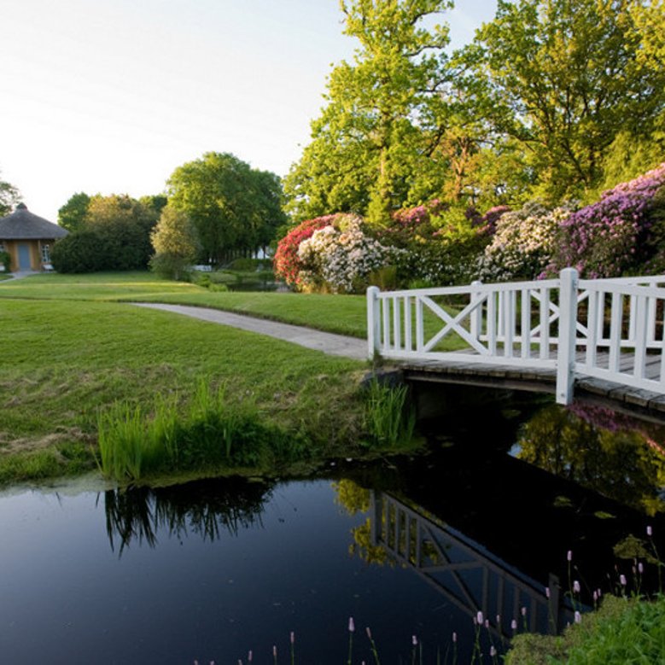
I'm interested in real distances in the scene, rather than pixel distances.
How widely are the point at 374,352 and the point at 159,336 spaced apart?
382cm

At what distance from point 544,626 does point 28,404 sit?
18.8ft

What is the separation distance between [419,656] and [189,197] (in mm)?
45764

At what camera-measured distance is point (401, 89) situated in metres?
17.0

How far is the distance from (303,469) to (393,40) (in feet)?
54.7

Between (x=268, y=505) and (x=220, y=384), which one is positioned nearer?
(x=268, y=505)

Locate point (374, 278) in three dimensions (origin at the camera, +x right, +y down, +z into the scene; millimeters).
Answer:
(1253, -1610, 15469)

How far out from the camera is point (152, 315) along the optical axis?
1013 cm

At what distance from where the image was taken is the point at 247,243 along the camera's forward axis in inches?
1964

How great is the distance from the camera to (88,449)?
519cm

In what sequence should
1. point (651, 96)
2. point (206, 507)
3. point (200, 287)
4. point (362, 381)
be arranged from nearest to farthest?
point (206, 507) < point (362, 381) < point (651, 96) < point (200, 287)

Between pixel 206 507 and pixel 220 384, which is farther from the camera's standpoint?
pixel 220 384

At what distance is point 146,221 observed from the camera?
37.6 m

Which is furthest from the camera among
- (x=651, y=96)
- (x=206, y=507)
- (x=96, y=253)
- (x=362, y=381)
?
(x=96, y=253)

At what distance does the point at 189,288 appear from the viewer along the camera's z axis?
2123cm

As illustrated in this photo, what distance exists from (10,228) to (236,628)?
1651 inches

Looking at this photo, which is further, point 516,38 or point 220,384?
point 516,38

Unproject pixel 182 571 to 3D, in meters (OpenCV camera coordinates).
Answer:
(-1.06, 1.68, 3.64)

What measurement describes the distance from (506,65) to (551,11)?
2.05 m

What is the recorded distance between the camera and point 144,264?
1422 inches

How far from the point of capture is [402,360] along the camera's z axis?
6.40 metres

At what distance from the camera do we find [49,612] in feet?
10.4

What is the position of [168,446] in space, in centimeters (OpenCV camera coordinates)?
(-157, 110, 495)
